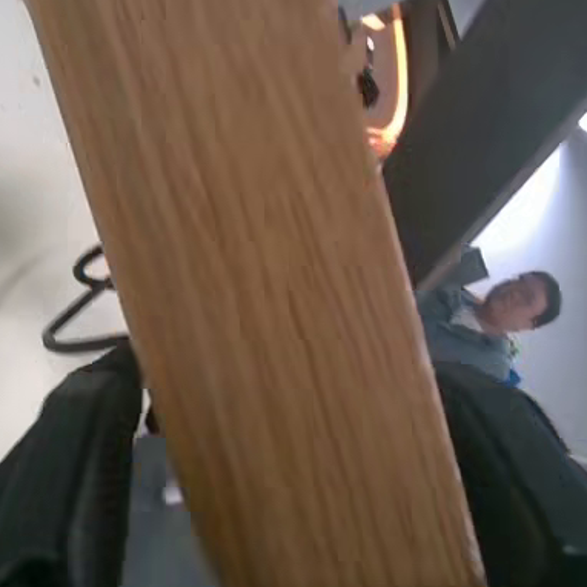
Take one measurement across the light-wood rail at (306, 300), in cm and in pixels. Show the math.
Real size ≈ 3.5 cm
Edges: (136, 353), (405, 270)
Size in pixels = √((405 - 136)² + (353 - 270)²) = 282 px
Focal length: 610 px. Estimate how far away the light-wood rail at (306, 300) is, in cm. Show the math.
Distance from the camera = focal length · real size / size in pixels = 610 · 3.5 / 282 = 7.6 cm
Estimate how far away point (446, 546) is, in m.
0.071
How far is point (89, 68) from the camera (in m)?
0.079
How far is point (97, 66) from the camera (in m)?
0.079
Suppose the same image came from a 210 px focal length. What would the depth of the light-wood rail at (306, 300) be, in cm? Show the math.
Distance from the camera = focal length · real size / size in pixels = 210 · 3.5 / 282 = 2.6 cm
